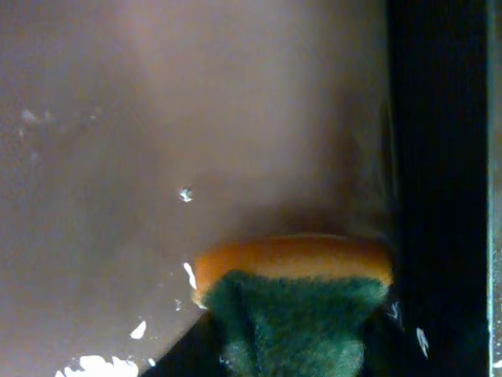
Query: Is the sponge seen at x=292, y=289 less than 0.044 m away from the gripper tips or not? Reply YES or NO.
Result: YES.
